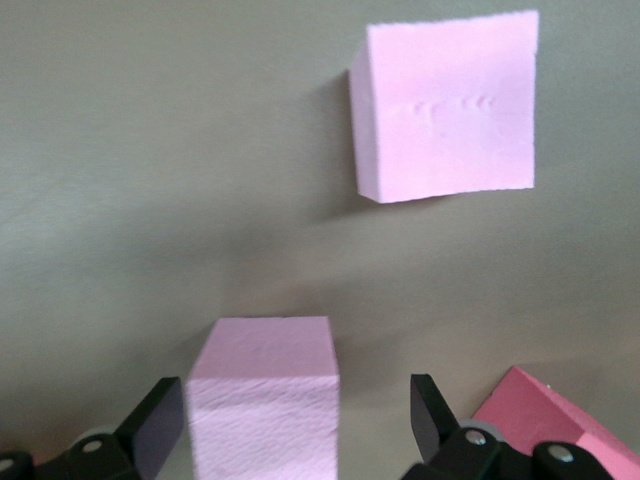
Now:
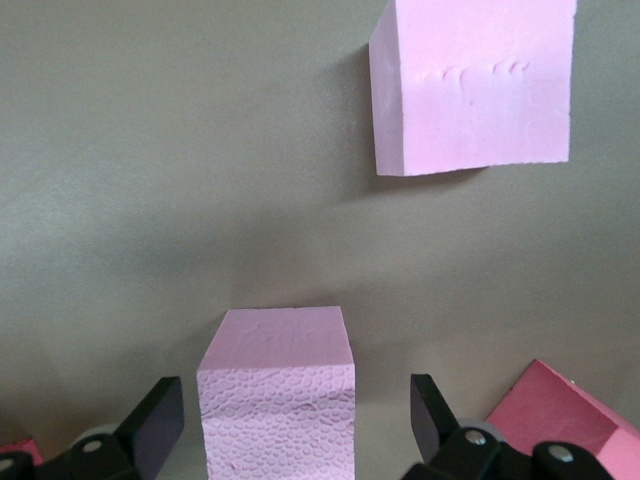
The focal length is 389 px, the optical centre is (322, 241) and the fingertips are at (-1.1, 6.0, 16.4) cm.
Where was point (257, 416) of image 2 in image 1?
[244, 423]
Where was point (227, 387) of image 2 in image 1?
[218, 395]
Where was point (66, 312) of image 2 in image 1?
[63, 319]
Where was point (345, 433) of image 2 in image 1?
[327, 441]
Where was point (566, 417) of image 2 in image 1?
[540, 422]
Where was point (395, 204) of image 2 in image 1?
[376, 222]
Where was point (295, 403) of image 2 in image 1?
[280, 412]
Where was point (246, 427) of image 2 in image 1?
[234, 433]
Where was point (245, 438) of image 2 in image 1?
[233, 444]
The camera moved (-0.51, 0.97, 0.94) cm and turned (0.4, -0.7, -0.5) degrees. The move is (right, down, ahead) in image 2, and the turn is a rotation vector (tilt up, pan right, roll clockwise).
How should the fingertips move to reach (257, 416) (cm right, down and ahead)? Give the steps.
Same point in image 1: (244, 423)
Lens distortion: small, but the point shifts too little to triangulate reliably
Depth ≈ 14.7 cm
Right of the camera = (x - centre x) × depth / focal length = (257 - 322) × 14.7 / 389 = -2.5 cm
Down from the camera = (y - centre y) × depth / focal length = (416 - 241) × 14.7 / 389 = 6.6 cm
From the fingertips = (right, down, depth) - fingertips = (-2.5, 6.6, 14.7) - (-1.1, 6.0, 16.4) = (-1.4, 0.6, -1.7) cm
Between the fingers? yes
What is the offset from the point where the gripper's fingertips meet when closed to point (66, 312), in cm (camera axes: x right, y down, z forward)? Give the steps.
Same point in image 1: (63, 319)
Lens distortion: small
Without the rotation = (63, 319) rotated by (-0.4, 0.7, 0.5) degrees = (69, 319)
Parallax in y = 319 - 312 = 7 px, too small to triangulate
Depth ≈ 20.1 cm
Right of the camera ≈ -13.4 cm
Down from the camera ≈ 3.7 cm
From the fingertips = (right, down, depth) - fingertips = (-13.4, 3.7, 20.1) - (-1.1, 6.0, 16.4) = (-12.3, -2.3, 3.7) cm
Between the fingers? no
